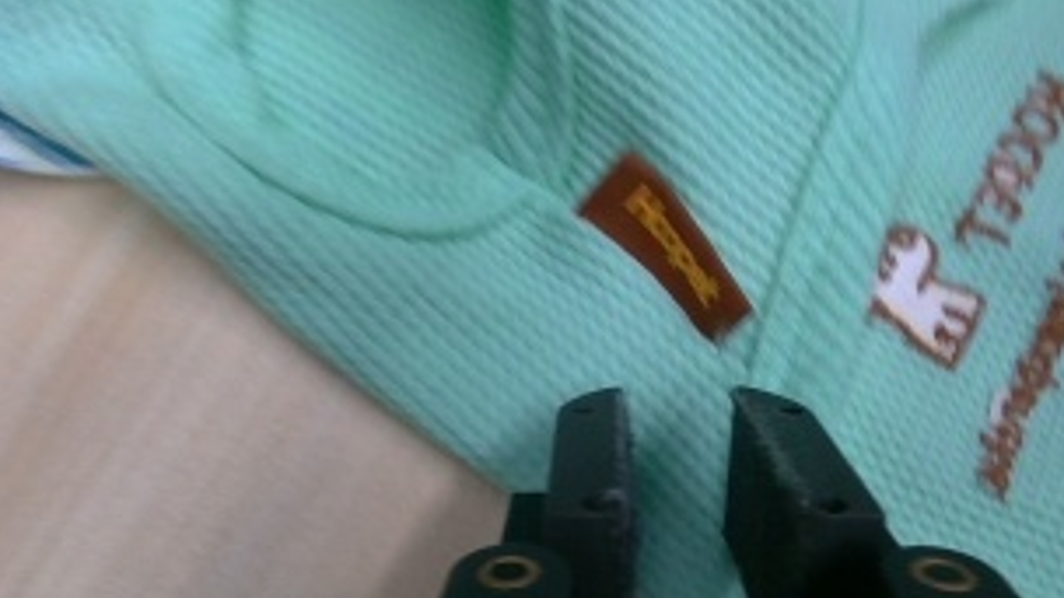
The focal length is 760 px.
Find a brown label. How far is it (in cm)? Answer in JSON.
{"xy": [635, 208], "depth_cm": 10.0}
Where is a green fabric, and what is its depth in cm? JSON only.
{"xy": [372, 134], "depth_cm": 10.3}
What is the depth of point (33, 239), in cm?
11.7
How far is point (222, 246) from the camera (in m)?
0.096
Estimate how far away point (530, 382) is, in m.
0.096
